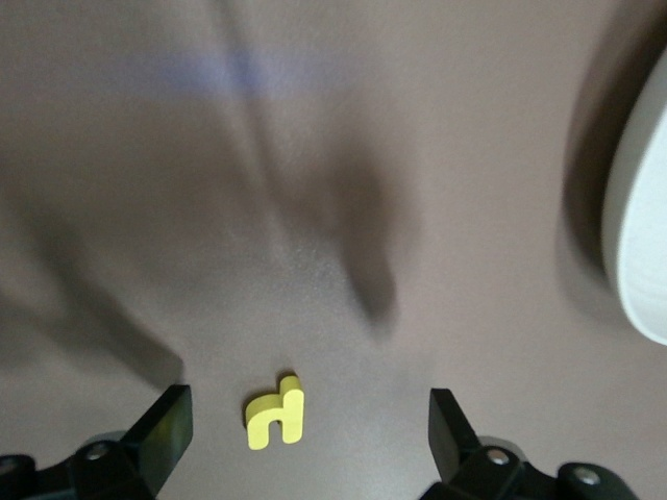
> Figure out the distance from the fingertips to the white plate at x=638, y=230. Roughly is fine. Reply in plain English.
The fingertips are 157 millimetres from the white plate at x=638, y=230.
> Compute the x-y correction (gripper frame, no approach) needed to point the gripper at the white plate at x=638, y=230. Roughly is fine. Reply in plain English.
The alignment correction needed for the white plate at x=638, y=230 in gripper coordinates is 139 millimetres to the right and 72 millimetres up.
